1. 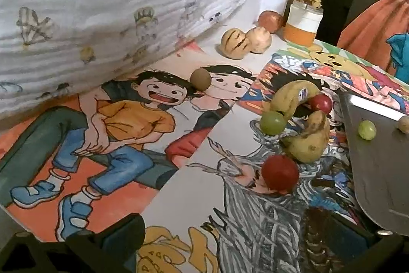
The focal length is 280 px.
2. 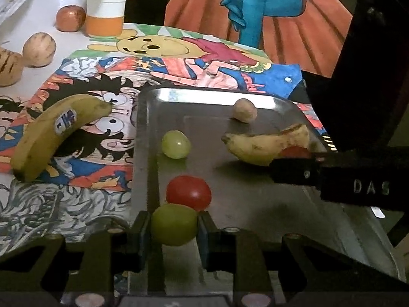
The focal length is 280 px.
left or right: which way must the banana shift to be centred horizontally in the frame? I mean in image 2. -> Right.
